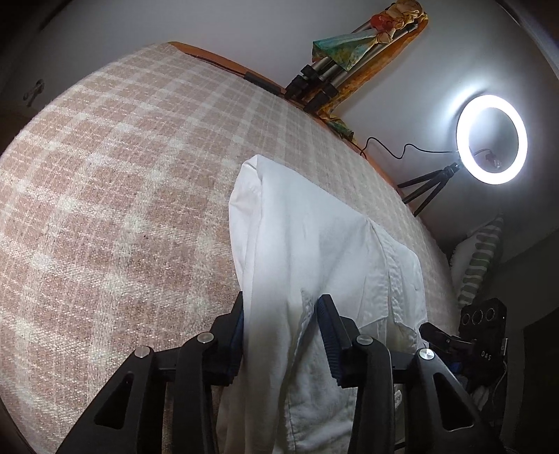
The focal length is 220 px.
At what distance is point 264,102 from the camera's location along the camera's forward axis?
26.3 centimetres

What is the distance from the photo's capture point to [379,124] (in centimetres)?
41.2

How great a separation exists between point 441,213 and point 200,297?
0.888 meters

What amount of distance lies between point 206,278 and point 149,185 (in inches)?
2.79

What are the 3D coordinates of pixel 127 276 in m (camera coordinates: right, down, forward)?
(-0.079, 0.018, 0.089)

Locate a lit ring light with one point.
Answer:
[491, 139]

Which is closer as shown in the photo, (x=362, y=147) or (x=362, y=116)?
(x=362, y=116)

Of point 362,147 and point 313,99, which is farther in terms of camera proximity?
point 362,147

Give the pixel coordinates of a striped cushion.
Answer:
(478,258)

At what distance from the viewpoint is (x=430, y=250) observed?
0.537 metres

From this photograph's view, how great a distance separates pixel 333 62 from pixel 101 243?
40.1cm

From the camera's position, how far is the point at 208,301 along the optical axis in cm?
11.1

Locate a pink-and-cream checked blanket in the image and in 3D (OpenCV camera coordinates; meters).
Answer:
(121, 210), at (-0.093, -0.018, 0.099)

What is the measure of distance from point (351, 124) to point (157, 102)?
0.418 m

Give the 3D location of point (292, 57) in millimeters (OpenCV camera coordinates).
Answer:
(20, -350, 297)

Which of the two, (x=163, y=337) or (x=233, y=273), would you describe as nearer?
(x=163, y=337)

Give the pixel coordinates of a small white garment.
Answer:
(314,250)

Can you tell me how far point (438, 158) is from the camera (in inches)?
17.63

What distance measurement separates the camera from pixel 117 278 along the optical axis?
8.6cm

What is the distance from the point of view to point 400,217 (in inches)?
16.31

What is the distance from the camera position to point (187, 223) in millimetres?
123
